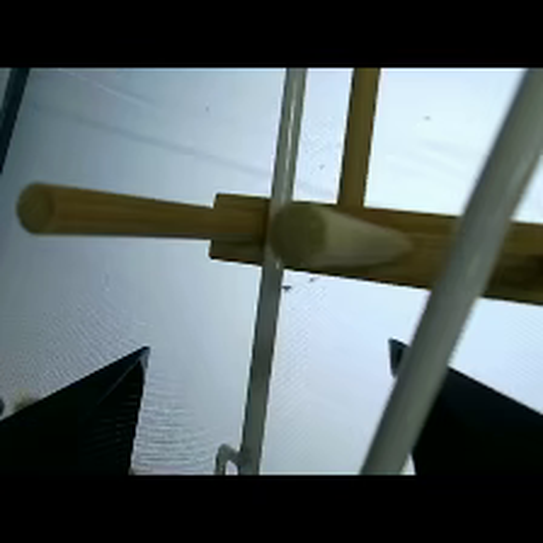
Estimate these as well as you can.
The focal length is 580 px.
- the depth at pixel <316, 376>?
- 16.2 inches
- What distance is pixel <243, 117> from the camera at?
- 16.0 inches
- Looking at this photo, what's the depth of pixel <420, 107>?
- 16.3 inches
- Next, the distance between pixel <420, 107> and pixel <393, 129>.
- 0.9 inches
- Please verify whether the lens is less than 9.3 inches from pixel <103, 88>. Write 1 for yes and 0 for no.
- 0
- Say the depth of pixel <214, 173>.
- 16.3 inches
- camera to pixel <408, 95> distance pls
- 16.3 inches
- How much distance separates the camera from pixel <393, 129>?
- 16.3 inches
